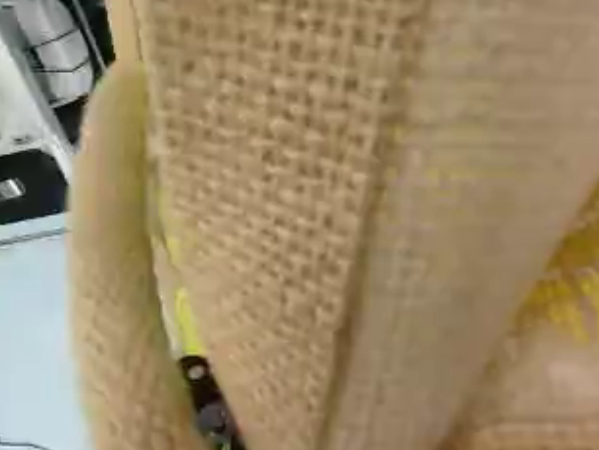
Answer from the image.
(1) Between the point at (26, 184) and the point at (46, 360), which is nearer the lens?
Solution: The point at (26, 184).
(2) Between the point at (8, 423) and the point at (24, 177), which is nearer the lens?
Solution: The point at (24, 177).
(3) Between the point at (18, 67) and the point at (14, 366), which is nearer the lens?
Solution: The point at (18, 67).
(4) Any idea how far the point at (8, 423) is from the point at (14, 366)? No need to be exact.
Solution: 0.3 m.
